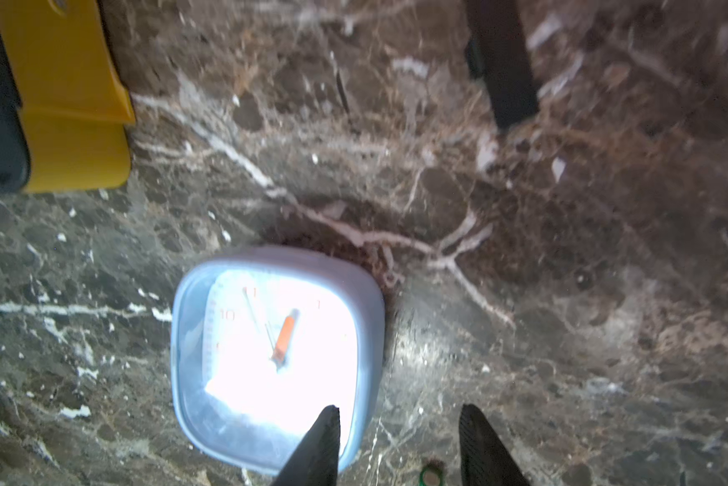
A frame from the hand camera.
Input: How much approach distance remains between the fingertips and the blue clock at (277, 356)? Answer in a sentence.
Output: Along the gripper's pointing direction, the blue clock at (277, 356) lies ahead of the fingertips by 31mm.
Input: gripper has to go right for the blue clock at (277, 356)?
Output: No
